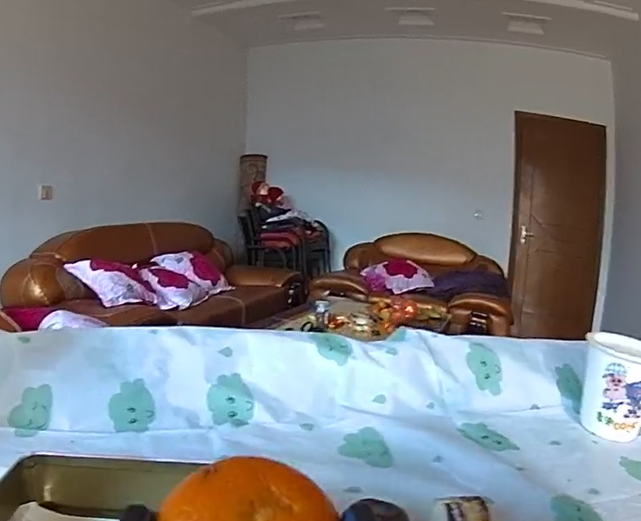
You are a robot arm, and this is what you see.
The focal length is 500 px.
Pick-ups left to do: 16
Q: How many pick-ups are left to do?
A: There are 16 pick-ups left to do.
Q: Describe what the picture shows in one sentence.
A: A living room with brown leather sofas and a wooden door is seen from behind a table with a patterned cloth, an orange, a metal tin and a white cup.
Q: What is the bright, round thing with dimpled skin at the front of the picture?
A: An orange
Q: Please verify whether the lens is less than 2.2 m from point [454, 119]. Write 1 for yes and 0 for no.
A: 0
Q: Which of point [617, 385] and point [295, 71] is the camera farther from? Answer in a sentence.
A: I think point [295, 71].
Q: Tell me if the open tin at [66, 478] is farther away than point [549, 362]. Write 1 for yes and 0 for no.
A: 0
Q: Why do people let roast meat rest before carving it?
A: Resting helps the meat keep more of its juices when it is cut.
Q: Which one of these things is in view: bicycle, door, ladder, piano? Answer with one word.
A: Door
